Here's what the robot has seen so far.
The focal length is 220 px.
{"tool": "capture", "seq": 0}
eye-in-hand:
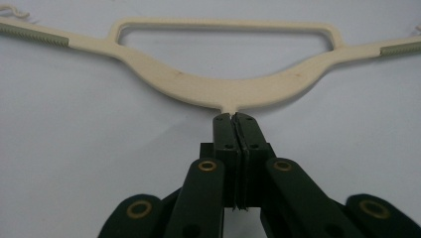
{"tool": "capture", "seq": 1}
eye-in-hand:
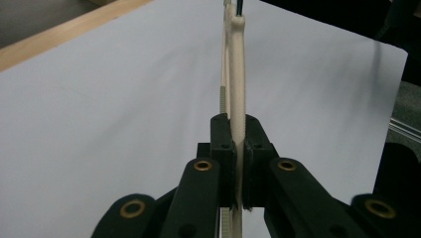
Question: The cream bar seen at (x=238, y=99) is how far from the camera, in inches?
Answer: 3.2 in

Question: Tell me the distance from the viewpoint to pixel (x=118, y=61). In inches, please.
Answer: 13.6 in

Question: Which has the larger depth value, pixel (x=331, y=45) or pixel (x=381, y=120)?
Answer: pixel (x=331, y=45)

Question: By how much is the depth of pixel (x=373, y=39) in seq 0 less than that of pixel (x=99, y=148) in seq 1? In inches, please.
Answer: 4.0 in

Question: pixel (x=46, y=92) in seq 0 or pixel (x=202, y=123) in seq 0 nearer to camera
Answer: pixel (x=202, y=123) in seq 0

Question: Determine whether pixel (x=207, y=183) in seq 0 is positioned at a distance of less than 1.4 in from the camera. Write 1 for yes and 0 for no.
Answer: 0

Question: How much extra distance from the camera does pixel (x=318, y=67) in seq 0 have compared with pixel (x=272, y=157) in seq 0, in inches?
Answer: 1.7 in

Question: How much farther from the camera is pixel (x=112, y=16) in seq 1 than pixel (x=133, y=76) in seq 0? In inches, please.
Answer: 13.0 in

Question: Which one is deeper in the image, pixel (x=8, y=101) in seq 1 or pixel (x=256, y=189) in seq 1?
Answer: pixel (x=8, y=101) in seq 1

